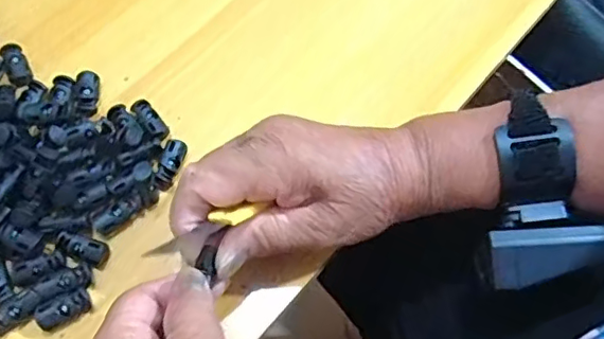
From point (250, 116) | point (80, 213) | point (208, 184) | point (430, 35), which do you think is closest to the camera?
point (208, 184)

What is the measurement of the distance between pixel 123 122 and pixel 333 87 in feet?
0.438

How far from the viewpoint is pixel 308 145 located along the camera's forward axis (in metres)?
0.285

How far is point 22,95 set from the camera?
1.198 ft

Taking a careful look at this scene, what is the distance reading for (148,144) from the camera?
1.150 feet

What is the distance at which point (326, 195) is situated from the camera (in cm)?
28.6

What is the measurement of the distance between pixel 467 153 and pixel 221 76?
0.167 m

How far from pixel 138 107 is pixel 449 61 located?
0.208m

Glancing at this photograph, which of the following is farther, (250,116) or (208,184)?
(250,116)

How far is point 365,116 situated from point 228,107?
0.088 meters

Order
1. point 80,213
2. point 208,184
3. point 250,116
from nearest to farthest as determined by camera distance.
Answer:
1. point 208,184
2. point 80,213
3. point 250,116

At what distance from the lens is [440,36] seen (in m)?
0.417

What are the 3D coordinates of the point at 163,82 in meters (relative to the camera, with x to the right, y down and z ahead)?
(-0.087, -0.055, 0.377)

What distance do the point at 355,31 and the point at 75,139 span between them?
0.194 metres

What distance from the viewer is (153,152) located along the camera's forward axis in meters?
0.349

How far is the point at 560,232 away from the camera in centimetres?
30.2

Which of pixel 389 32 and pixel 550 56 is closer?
pixel 389 32

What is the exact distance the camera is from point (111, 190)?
0.340 m

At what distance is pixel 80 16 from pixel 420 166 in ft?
0.839

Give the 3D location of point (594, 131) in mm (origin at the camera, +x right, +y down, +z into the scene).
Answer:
(141, -18, 290)

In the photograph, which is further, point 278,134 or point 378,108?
point 378,108

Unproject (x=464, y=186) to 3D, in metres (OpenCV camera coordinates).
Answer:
(0.081, 0.009, 0.302)

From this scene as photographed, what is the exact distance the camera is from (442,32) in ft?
1.372
